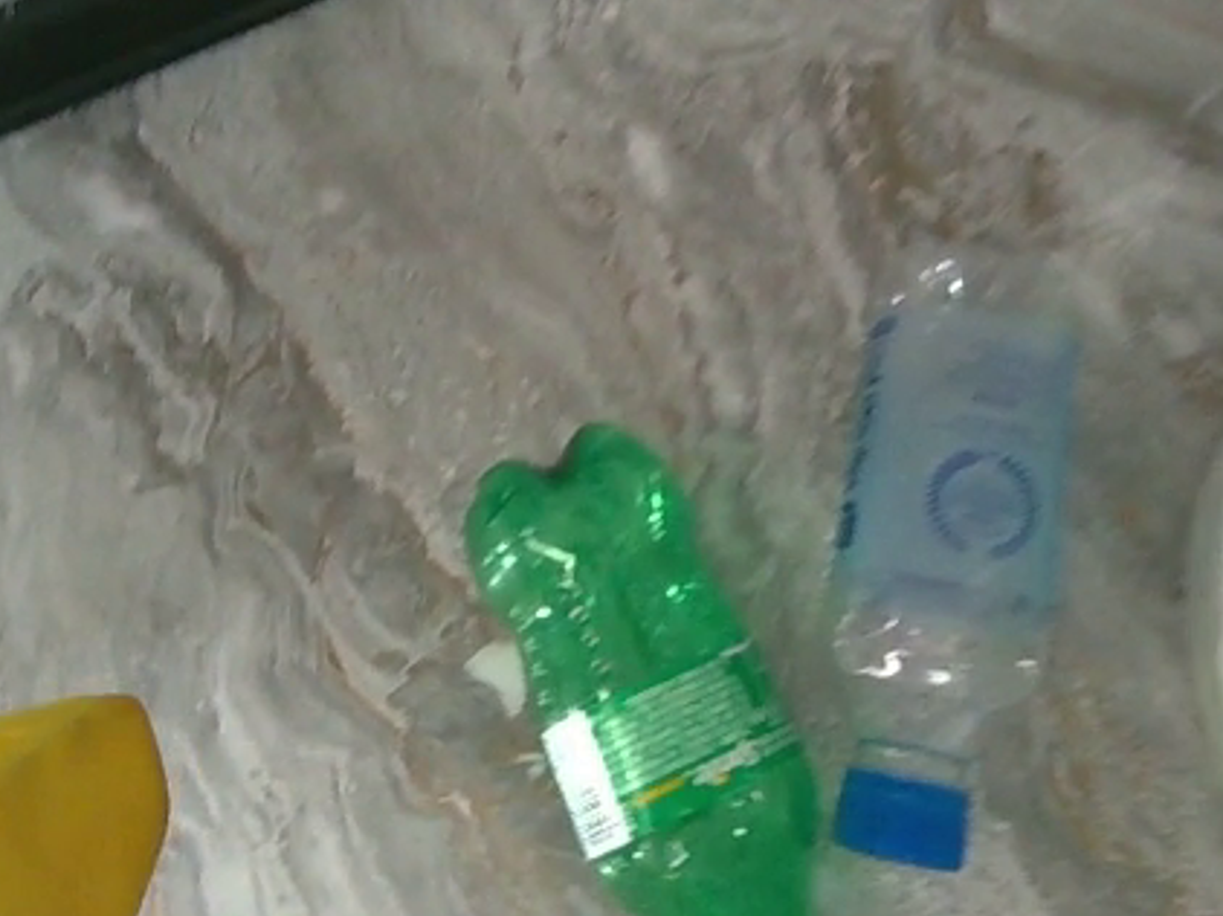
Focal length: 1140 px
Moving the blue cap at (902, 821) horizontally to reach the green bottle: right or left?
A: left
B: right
A
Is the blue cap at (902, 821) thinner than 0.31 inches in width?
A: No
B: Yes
A
